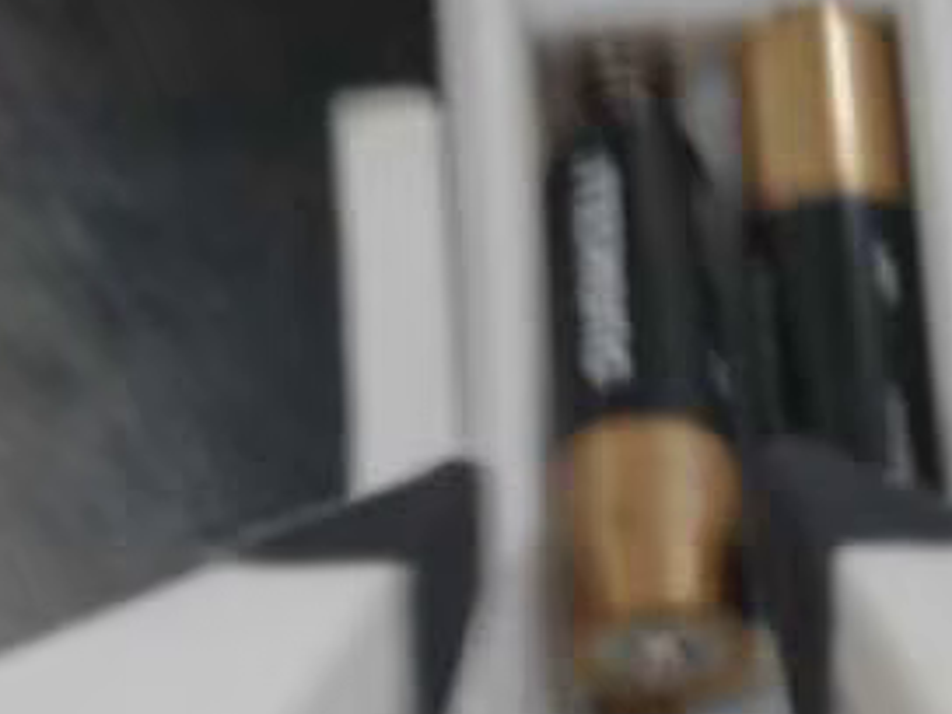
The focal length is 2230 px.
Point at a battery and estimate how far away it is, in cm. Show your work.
Pixel: (649, 498)
Edge pixels: (558, 384), (722, 374)
Apparent size = sqrt((722 - 558)**2 + (384 - 374)**2) = 164 px
Actual size ~ 1.3 cm
Depth = focal length * actual size / apparent size = 2230 * 1.3 / 164 = 17.7 cm
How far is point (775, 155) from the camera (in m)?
0.182
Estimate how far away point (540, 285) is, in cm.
17.9
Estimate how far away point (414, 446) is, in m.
0.200
